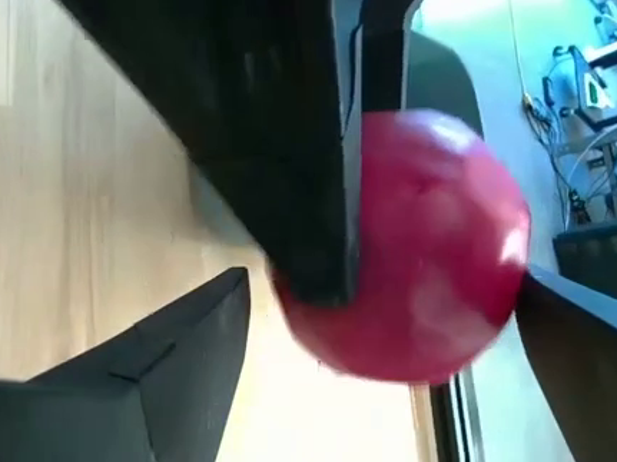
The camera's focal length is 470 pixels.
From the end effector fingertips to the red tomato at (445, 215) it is 1 in.
